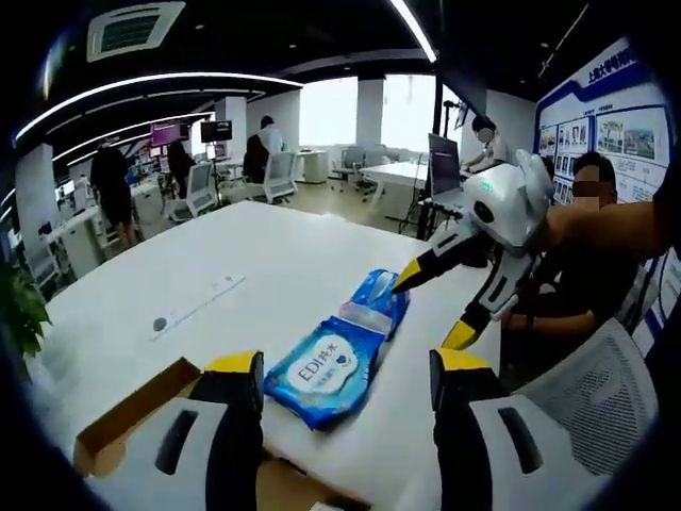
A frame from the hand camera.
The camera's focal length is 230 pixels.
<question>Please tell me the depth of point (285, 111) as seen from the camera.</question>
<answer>Roughly 5051mm.</answer>
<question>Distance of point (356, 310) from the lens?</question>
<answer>Its depth is about 367mm.</answer>
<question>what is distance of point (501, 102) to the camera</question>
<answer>2902mm.</answer>
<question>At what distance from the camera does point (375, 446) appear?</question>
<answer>Maybe 203mm.</answer>
